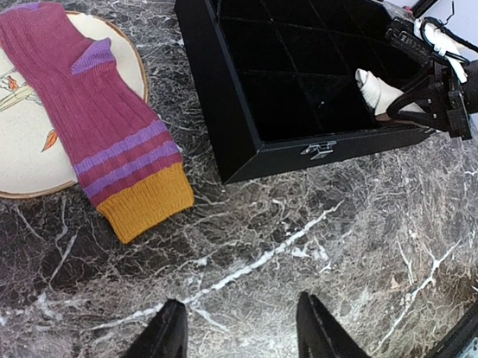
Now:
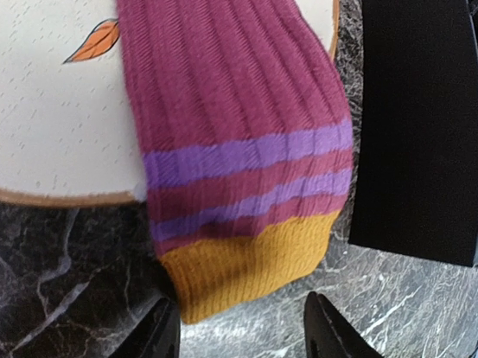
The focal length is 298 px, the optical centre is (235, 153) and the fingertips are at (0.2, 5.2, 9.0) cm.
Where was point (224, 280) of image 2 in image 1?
[130, 215]
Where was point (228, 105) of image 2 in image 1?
[99, 139]
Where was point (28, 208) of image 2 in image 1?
[45, 210]
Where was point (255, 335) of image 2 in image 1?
[174, 248]
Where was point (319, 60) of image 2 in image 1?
[136, 103]
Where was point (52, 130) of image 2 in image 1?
[44, 173]
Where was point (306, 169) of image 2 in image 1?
[143, 150]
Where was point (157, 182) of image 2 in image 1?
[78, 173]
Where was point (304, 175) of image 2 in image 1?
[144, 152]
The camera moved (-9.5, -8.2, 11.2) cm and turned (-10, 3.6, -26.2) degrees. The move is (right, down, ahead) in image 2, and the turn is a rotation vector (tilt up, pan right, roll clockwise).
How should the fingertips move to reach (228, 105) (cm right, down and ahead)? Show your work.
Same point in image 1: (99, 139)
Lens distortion: too large to triangulate
Estimated depth ≈ 9.1 cm
Right of the camera = (x - centre x) · depth / focal length = (228 - 235) · 9.1 / 298 = -0.2 cm
Down from the camera = (y - centre y) · depth / focal length = (105 - 153) · 9.1 / 298 = -1.5 cm
From the fingertips = (right, down, depth) - fingertips = (-0.2, -1.5, 9.1) - (0.2, 5.2, 9.0) = (-0.4, -6.7, 0.1) cm
Is that point where the fingertips would close? no
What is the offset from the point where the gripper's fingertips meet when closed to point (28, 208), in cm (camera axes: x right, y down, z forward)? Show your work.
Same point in image 1: (45, 210)
Lens distortion: too large to triangulate
Estimated depth ≈ 8.1 cm
Right of the camera ≈ -6.9 cm
Down from the camera ≈ 1.8 cm
From the fingertips = (right, down, depth) - fingertips = (-6.9, 1.8, 8.1) - (0.2, 5.2, 9.0) = (-7.1, -3.4, -0.9) cm
Is that point where the fingertips would close? no
